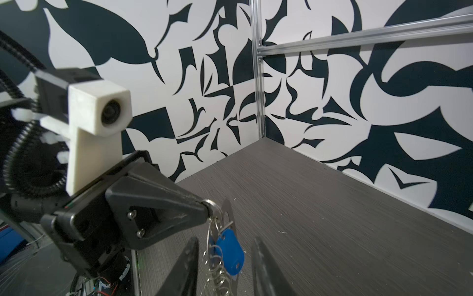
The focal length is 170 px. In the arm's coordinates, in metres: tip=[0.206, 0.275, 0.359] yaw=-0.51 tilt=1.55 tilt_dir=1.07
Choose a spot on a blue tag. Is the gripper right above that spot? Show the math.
Blue tag: pixel (230, 252)
Going straight down, the gripper lands: below the image
Offset right in the image ~ -0.003 m
Offset up in the image ~ 0.024 m
Image right, in the arm's axes = (cos(yaw), sin(yaw)) = (cos(-0.51), sin(-0.51)) = (0.873, -0.488)
Image up, in the arm's axes = (-sin(yaw), cos(yaw)) = (0.488, 0.873)
Move = offset right * image right + offset up * image up = -0.003 * (0.873, -0.488) + 0.024 * (0.488, 0.873) = (0.009, 0.022) m
New position = tip + move = (0.206, 0.275) + (0.009, 0.022) = (0.215, 0.297) m
Distance to move = sqrt(0.009**2 + 0.022**2) = 0.024 m
Lined up (within 0.02 m)? 0.024 >= 0.02, so no
